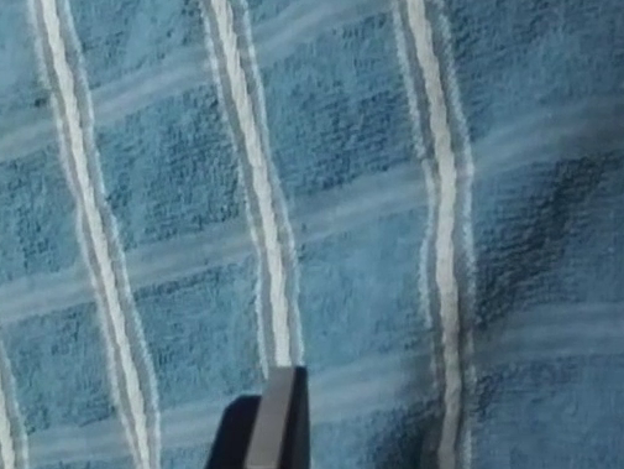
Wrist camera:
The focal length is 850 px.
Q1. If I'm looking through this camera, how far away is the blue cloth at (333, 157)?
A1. The depth is 22.5 cm.

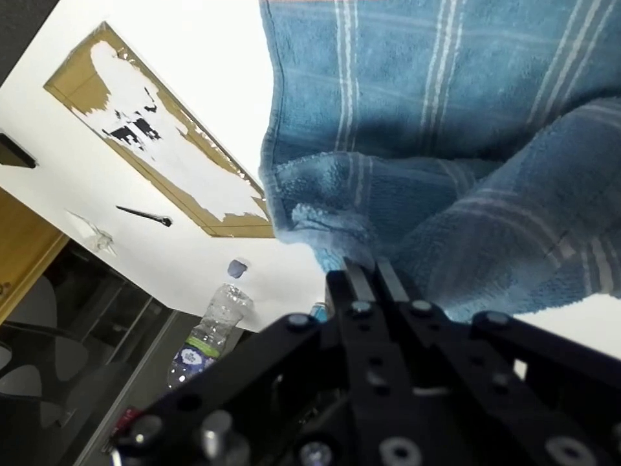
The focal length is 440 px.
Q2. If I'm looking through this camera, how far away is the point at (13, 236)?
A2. The depth is 313.1 cm.

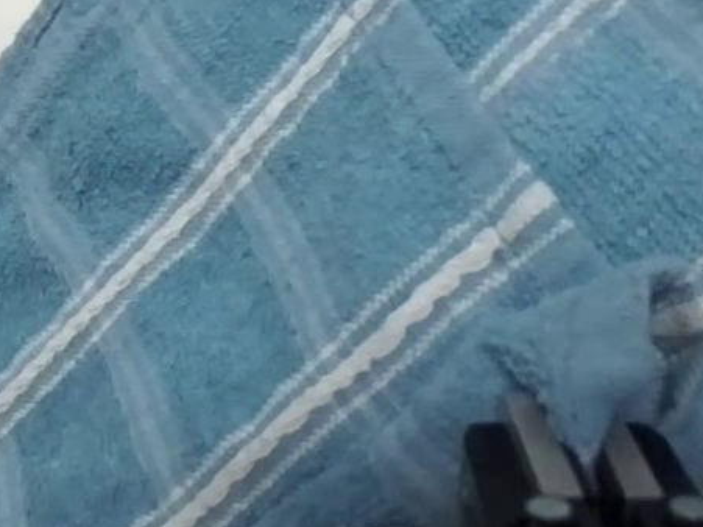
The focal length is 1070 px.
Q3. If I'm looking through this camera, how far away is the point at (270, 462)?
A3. The depth is 21.9 cm.

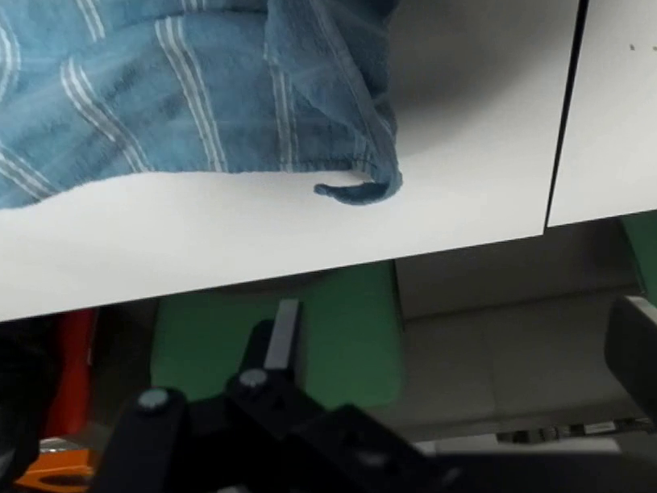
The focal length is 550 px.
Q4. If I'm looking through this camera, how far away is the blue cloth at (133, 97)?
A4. The depth is 33.8 cm.

